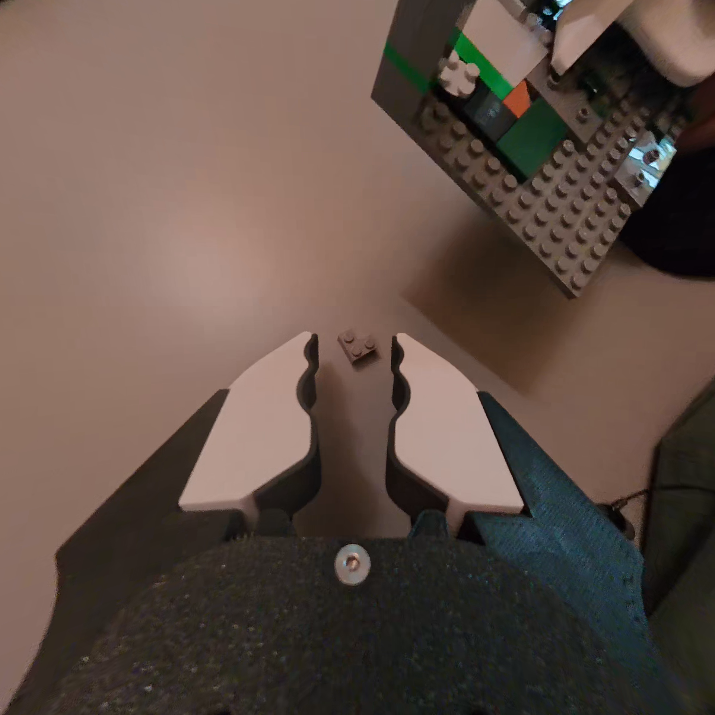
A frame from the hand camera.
Distance of the surface at (x=152, y=339) relative to the grey lego build at (x=542, y=186) in inches? Number only.
7.2
Tell me the distance from the viewpoint to the surface at (x=256, y=1). Answer in inches. Number only.
7.9
So how far away from us is the grey lego build at (x=542, y=186) in this picture in inches? Number only.
4.1
please estimate depth for the tan tabletop at (x=155, y=193)
Answer in inches. Number only.
6.6
which one closer to camera, the surface at (x=152, y=339) or the surface at (x=340, y=168)?
surface at (x=152, y=339)
